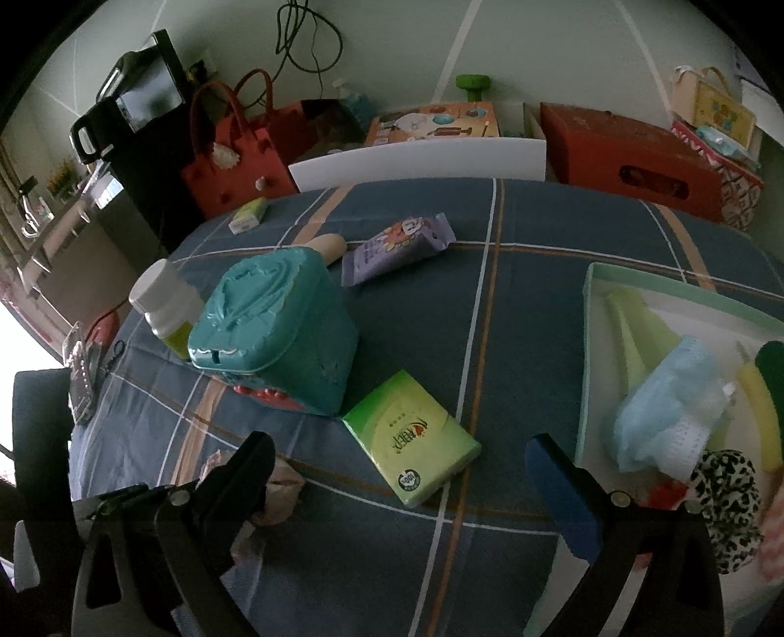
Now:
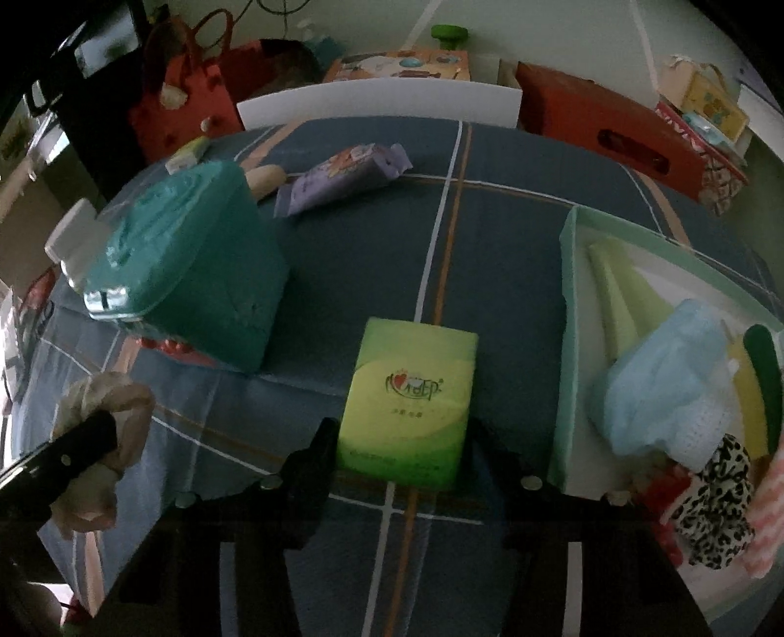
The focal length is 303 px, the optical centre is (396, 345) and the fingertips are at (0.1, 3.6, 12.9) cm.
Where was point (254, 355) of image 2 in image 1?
[335, 402]
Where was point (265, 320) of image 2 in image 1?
[343, 375]
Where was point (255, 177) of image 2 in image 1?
[320, 246]
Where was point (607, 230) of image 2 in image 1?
[622, 280]
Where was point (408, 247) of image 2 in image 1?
[456, 310]
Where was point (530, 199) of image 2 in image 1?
[557, 256]
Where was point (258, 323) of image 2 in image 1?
[339, 378]
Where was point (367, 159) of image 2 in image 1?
[417, 235]
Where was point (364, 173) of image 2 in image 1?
[416, 247]
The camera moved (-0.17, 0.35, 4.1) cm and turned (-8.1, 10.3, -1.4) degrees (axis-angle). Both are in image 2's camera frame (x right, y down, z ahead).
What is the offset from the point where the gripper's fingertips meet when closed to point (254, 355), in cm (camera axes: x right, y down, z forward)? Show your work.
Match in image 1: (335, 402)
Lens distortion: too large to triangulate
Depth by eye ≈ 13.6 cm
Right of the camera ≈ -7.0 cm
Down from the camera ≈ 0.5 cm
From the fingertips = (right, down, depth) − fingertips = (-7.0, 0.5, 13.6) − (0.1, 3.6, 12.9) = (-7.1, -3.1, 0.7) cm
Between the fingers? no
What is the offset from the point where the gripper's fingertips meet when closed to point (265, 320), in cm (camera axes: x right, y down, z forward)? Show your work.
Match in image 1: (343, 375)
Lens distortion: too large to triangulate
Depth by eye ≈ 14.2 cm
Right of the camera ≈ -6.6 cm
Down from the camera ≈ -1.3 cm
From the fingertips = (right, down, depth) − fingertips = (-6.6, -1.3, 14.2) − (0.1, 3.6, 12.9) = (-6.7, -4.9, 1.3) cm
Between the fingers? no
